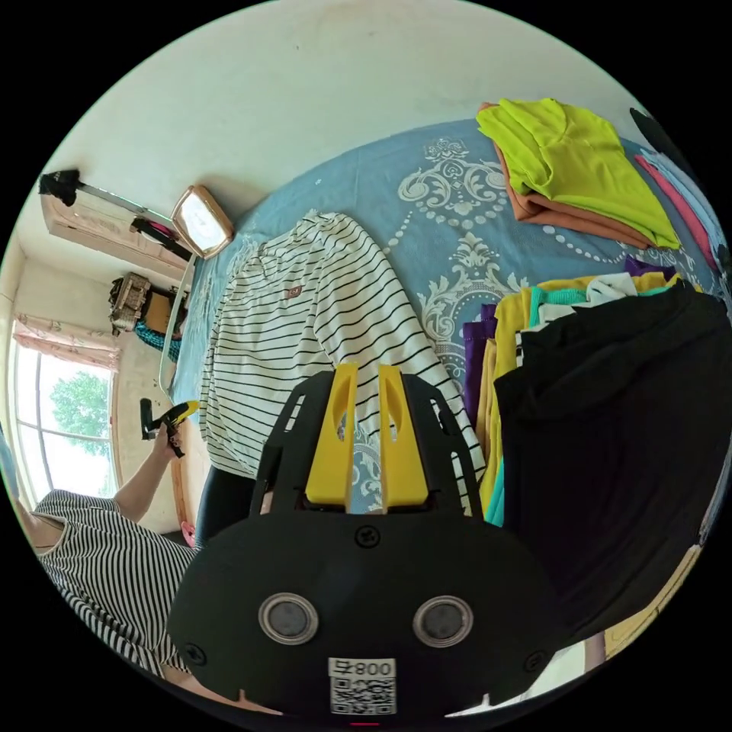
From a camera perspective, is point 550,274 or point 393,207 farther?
point 393,207

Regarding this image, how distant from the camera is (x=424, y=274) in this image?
368 mm

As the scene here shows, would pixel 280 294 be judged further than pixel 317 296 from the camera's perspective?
Yes

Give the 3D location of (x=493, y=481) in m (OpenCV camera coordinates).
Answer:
(0.151, 0.132, 0.214)

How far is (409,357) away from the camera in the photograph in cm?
34.5

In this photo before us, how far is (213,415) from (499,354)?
2.911 feet

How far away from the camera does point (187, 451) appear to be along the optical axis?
2.57m

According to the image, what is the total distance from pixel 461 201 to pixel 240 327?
0.75 metres

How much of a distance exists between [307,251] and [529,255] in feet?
1.78

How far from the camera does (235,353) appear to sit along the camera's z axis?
0.65m

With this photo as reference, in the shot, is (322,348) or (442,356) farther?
(322,348)

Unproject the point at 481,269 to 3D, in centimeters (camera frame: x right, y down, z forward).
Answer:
(19.4, -17.7, 31.5)

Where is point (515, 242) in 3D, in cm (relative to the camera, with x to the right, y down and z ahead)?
(26.1, -23.2, 28.8)

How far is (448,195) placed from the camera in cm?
36.2

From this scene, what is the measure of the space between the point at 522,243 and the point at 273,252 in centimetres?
74.0

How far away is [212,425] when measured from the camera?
0.67 m

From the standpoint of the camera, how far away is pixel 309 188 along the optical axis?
0.63 m

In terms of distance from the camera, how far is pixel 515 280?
0.936ft

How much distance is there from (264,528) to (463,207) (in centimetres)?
53.7

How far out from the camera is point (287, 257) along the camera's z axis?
58.8 centimetres

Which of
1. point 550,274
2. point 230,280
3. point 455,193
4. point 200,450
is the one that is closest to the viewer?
point 550,274

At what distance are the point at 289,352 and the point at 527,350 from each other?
0.49 m

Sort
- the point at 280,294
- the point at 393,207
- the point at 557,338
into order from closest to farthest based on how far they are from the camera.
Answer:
the point at 557,338, the point at 393,207, the point at 280,294
